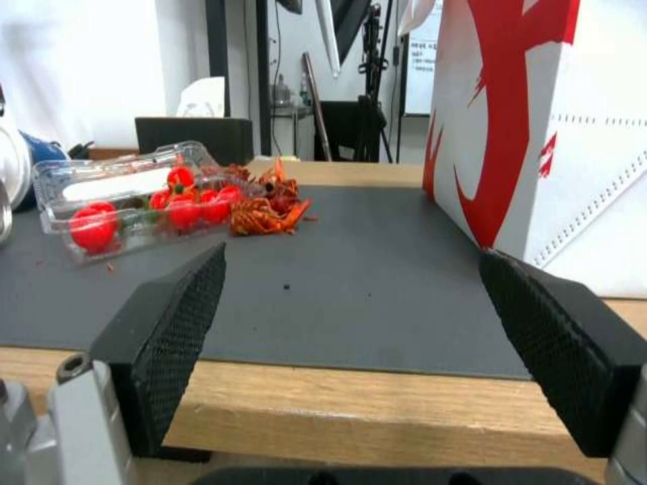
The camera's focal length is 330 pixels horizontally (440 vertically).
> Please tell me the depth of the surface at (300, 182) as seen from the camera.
~57.8 cm.
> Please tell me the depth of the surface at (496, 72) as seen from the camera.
~26.3 cm.
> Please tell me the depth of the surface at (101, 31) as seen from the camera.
~72.0 cm.
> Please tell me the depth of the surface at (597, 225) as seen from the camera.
~22.7 cm.
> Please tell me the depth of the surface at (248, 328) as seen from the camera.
~21.0 cm.
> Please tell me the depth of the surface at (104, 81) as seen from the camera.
~74.7 cm.
